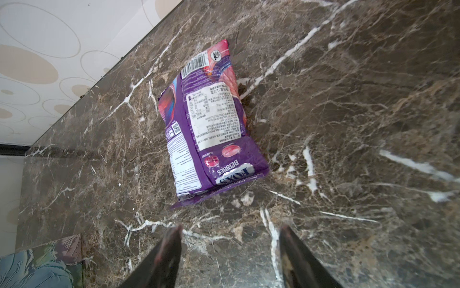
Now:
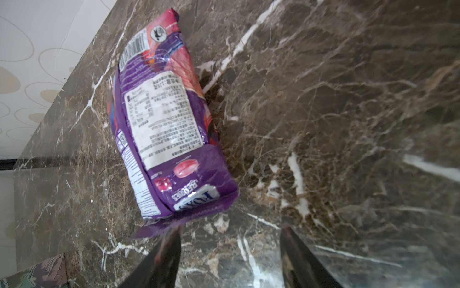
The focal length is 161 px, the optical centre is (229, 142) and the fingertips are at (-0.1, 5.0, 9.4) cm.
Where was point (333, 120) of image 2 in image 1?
[336, 126]
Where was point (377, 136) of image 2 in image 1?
[363, 138]
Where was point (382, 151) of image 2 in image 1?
[366, 147]
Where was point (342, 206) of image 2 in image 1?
[339, 183]
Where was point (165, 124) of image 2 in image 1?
[218, 118]
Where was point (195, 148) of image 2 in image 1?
[236, 138]
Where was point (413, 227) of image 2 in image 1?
[384, 195]
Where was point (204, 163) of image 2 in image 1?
[245, 148]
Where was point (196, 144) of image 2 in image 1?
[236, 135]
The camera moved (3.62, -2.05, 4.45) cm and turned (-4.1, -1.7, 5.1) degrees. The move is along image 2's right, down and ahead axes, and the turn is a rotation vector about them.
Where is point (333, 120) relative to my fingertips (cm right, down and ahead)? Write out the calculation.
In image 1: (336, 126)
Lens distortion: small
With the camera's turn undone = (336, 126) rotated by (4.1, 1.7, -5.1) degrees = (342, 104)
Parallax in y = 104 − 120 = -16 px
Pixels from centre = 104 − 142 = -38 px
Depth = (focal length × move down − pixels from centre × move ahead) / parallax = (161 × (-2.05) − (-38) × 4.45) / (-16) = (-330.05 − (-169.1)) / (-16) = -160.95 / (-16) = 10.1 cm
Right of the camera = (x − centre x) × depth / focal length = (333 − 229) × 10.1 / 161 = 6.5 cm
Down from the camera = (y − centre y) × depth / focal length = (120 − 142) × 10.1 / 161 = -1.4 cm
From the fingertips = (right, down, depth) − fingertips = (6.5, -1.4, 10.1) − (-0.1, 5.0, 9.4) = (6.6, -6.4, 0.7) cm
Would the fingertips close on that exact spot? no
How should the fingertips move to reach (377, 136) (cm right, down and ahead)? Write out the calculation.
In image 1: (363, 138)
Lens distortion: small
With the camera's turn undone = (363, 138) rotated by (4.1, 1.7, -5.1) degrees = (371, 114)
Parallax in y = 114 − 136 = -22 px
Pixels from centre = 114 − 142 = -28 px
Depth = (focal length × move down − pixels from centre × move ahead) / parallax = (161 × (-2.05) − (-28) × 4.45) / (-22) = (-330.05 − (-124.6)) / (-22) = -205.45 / (-22) = 9.3 cm
Right of the camera = (x − centre x) × depth / focal length = (377 − 229) × 9.3 / 161 = 8.5 cm
Down from the camera = (y − centre y) × depth / focal length = (136 − 142) × 9.3 / 161 = -0.3 cm
From the fingertips = (right, down, depth) − fingertips = (8.5, -0.3, 9.3) − (-0.1, 5.0, 9.4) = (8.6, -5.3, -0.1) cm
Would the fingertips close on that exact spot? no
